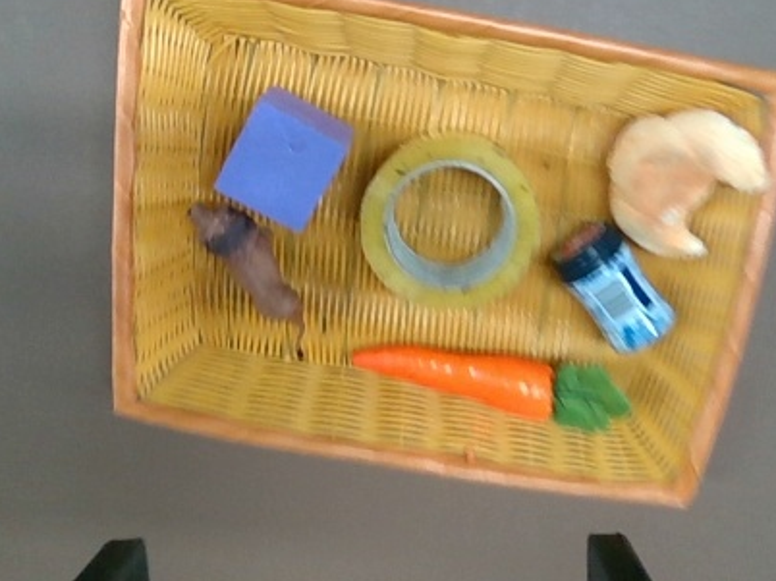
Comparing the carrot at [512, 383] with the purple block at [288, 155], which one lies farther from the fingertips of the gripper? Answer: the carrot
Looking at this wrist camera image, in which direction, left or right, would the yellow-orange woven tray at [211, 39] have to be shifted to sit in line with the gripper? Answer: right
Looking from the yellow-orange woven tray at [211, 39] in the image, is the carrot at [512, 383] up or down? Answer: down
